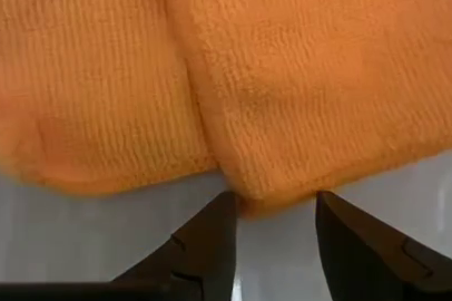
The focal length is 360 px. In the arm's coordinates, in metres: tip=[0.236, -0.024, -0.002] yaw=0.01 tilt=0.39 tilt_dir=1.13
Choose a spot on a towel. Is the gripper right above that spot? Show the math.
Towel: at (128, 65)
Going straight down, the gripper lands at: (277, 205)
Gap right in the image ~ -0.044 m
Gap up in the image ~ 0.041 m
Image right, in the arm's axes = (cos(yaw), sin(yaw)) = (cos(0.01), sin(0.01)) = (1.000, 0.010)
Image up, in the arm's axes = (-sin(yaw), cos(yaw)) = (-0.010, 1.000)
Move = gap right * image right + gap up * image up = -0.044 * (1.000, 0.010) + 0.041 * (-0.010, 1.000) = (-0.044, 0.041) m
Goal = tip + move = (0.236, -0.024) + (-0.044, 0.041) = (0.192, 0.017) m
Length of the move = sqrt((-0.044)**2 + 0.041**2) = 0.060 m
Lined up (within 0.02 m)? 0.060 >= 0.02, so no
